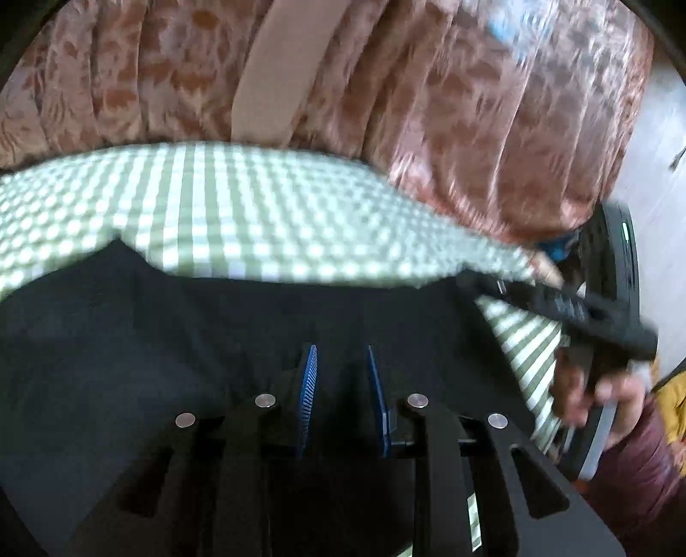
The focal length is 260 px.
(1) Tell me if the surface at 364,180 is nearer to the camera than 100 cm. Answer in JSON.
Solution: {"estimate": true}
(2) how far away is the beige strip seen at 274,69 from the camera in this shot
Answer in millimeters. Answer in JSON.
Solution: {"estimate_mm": 249}
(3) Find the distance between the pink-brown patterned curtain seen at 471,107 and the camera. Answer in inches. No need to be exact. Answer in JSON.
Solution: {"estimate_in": 13}
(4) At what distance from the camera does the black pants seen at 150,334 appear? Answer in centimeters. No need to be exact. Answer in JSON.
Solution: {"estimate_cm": 12}
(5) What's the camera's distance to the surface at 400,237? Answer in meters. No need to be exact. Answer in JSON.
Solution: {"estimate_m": 0.37}
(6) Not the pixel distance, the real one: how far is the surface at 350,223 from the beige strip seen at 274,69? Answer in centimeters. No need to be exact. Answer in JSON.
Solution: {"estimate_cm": 24}
